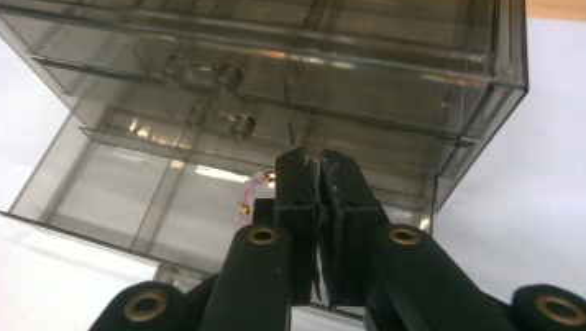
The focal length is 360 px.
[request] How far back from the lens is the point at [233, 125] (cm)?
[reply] 17.4
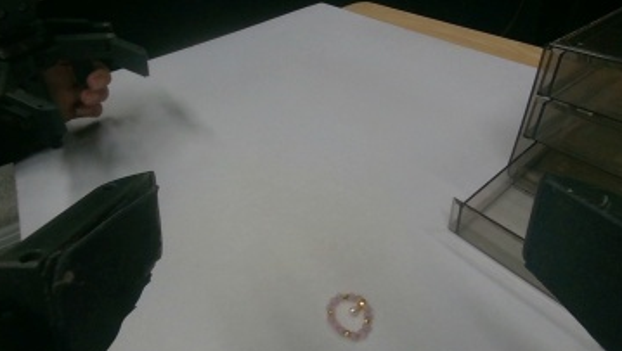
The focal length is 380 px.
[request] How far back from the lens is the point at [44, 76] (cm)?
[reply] 33.5
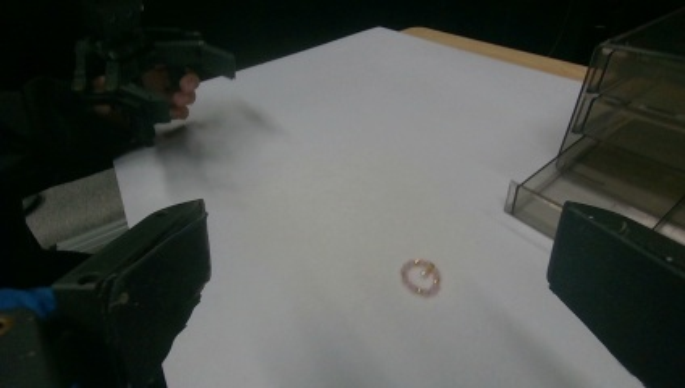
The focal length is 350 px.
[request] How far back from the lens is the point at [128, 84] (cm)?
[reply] 29.0
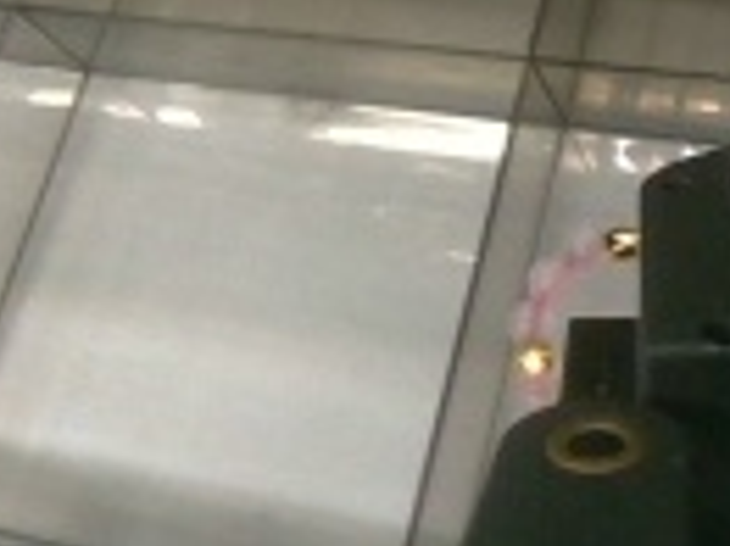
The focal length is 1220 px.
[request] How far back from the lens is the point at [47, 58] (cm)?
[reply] 19.2
